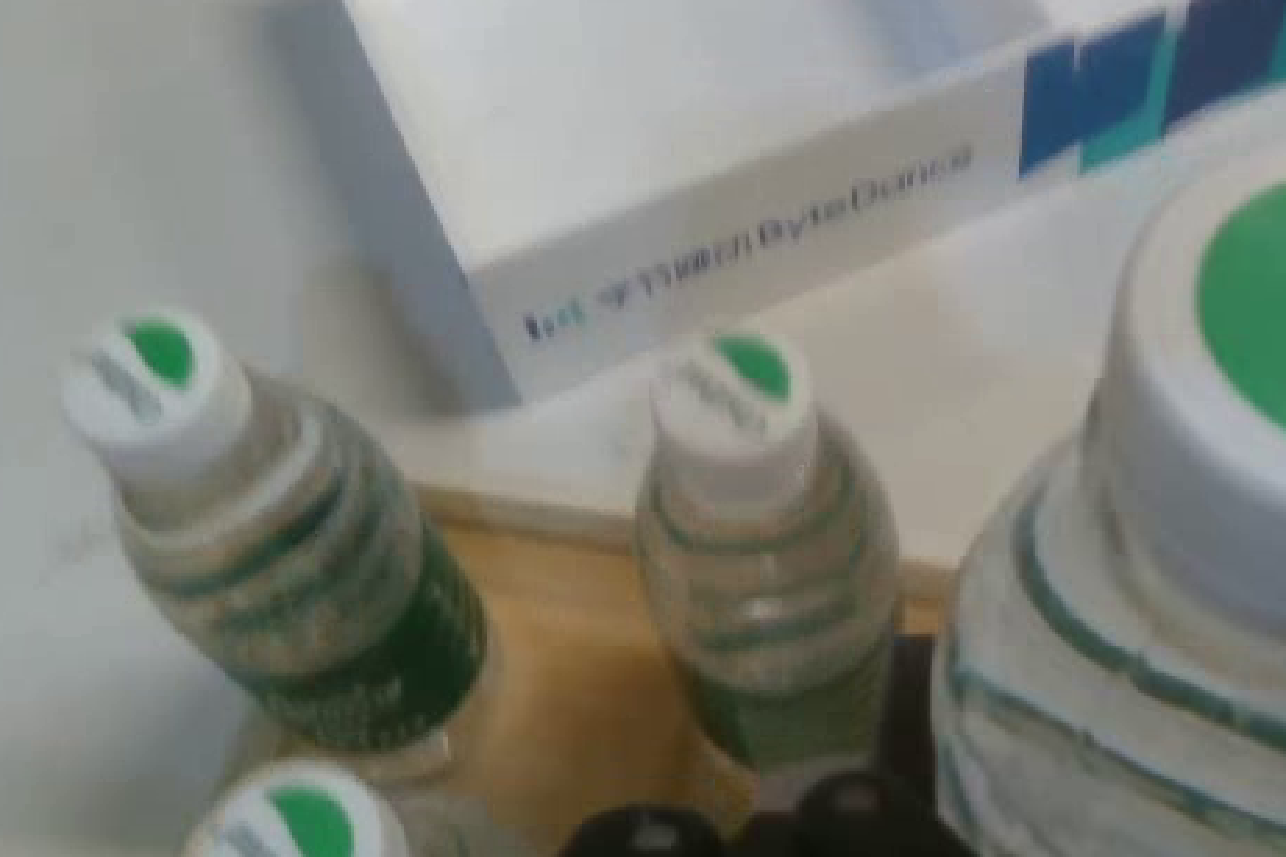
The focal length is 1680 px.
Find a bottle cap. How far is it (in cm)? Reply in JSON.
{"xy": [154, 388], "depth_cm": 32.7}
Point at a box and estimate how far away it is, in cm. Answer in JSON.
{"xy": [722, 26], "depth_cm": 60.7}
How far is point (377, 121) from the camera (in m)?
0.594
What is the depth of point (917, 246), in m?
0.563
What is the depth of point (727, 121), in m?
0.588
